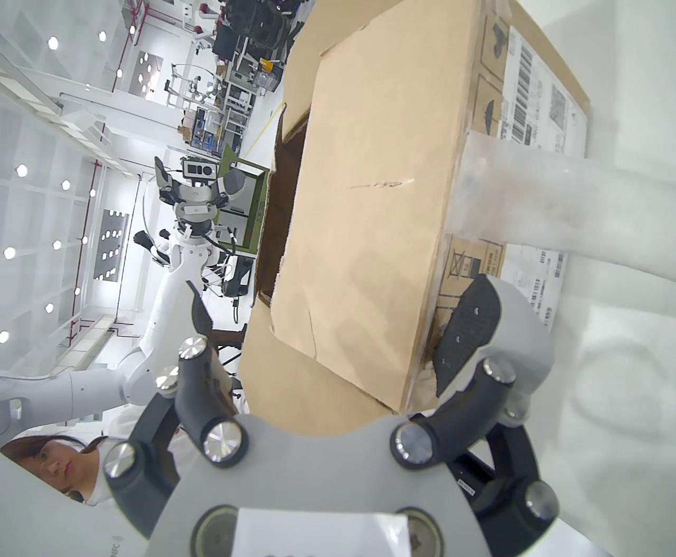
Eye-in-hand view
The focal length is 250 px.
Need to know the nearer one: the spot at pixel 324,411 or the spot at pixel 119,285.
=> the spot at pixel 324,411
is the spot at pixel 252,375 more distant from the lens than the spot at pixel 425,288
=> yes
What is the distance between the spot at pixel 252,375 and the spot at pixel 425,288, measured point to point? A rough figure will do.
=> 11 inches
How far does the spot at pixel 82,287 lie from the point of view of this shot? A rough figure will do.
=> 209 inches
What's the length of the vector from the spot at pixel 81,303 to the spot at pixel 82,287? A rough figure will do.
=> 14 inches
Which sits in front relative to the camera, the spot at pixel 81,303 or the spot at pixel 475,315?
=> the spot at pixel 475,315
